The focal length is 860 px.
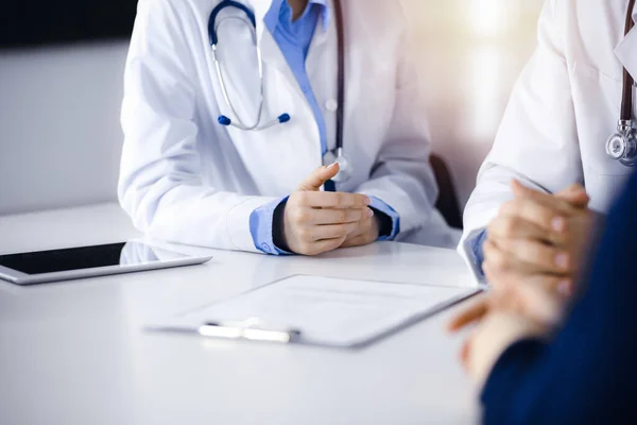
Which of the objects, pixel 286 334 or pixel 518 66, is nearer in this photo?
pixel 286 334

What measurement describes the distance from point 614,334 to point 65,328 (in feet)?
2.02

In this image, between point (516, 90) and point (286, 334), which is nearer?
point (286, 334)

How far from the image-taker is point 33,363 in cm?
80

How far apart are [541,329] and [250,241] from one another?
760 mm

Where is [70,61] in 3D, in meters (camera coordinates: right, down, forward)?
(-0.58, -0.35, 2.01)

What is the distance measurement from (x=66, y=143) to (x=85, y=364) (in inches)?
52.6

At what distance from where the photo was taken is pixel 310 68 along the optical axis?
160 centimetres

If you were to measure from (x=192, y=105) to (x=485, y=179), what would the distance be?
56 cm

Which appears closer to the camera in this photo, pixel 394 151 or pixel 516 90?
pixel 516 90

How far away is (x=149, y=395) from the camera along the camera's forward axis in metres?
0.70

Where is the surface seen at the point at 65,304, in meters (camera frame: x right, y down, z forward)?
(-0.29, 0.11, 1.00)

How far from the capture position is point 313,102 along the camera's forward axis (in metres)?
1.56

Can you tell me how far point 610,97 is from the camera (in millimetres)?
1276

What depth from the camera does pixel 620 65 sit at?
127cm

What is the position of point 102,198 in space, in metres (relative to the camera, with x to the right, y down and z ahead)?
(-0.53, -0.04, 2.11)

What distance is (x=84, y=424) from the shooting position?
65 cm

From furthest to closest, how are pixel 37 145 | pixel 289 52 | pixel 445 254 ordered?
pixel 37 145 > pixel 289 52 > pixel 445 254

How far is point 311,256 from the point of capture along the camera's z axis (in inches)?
50.4

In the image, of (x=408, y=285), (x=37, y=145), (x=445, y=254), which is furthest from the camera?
(x=37, y=145)

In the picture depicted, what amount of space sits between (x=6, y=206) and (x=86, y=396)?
1.38m

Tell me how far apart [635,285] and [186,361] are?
43cm

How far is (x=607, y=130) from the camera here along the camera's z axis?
4.18ft
